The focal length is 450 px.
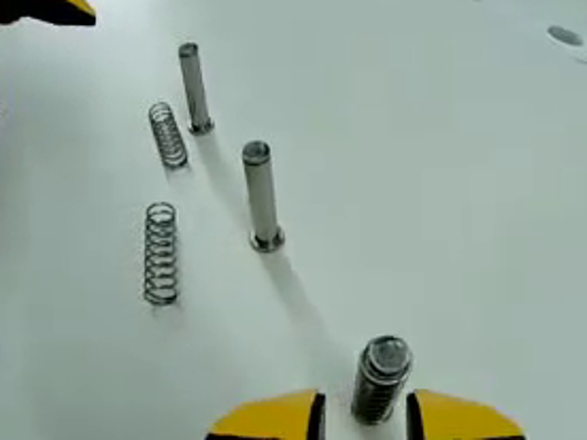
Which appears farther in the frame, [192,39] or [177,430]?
[192,39]

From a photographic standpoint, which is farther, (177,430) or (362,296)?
(362,296)

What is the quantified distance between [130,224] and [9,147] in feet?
0.464

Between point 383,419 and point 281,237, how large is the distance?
0.100 m

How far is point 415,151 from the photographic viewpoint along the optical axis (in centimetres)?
26.1

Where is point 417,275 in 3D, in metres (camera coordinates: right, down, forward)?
(0.058, 0.027, 0.205)

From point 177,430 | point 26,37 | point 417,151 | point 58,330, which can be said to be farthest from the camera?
point 26,37

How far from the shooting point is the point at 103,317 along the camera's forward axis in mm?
195

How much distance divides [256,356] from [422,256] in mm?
93

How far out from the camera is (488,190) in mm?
238

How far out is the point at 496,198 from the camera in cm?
23.4

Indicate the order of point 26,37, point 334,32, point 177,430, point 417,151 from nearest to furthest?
1. point 177,430
2. point 417,151
3. point 334,32
4. point 26,37

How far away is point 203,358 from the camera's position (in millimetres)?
183

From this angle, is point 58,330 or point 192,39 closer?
point 58,330

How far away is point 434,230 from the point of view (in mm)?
221

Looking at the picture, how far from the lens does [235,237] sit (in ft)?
0.735

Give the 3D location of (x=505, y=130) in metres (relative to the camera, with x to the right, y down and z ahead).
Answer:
(0.141, -0.059, 0.273)

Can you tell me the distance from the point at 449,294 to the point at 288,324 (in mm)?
75

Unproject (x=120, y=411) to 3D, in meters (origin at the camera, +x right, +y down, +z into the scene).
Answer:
(-0.075, 0.080, 0.167)

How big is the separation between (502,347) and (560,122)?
19.4 centimetres

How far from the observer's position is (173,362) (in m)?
0.182

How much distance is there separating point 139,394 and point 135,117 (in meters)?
0.190

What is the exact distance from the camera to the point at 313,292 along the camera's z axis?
20.2 centimetres
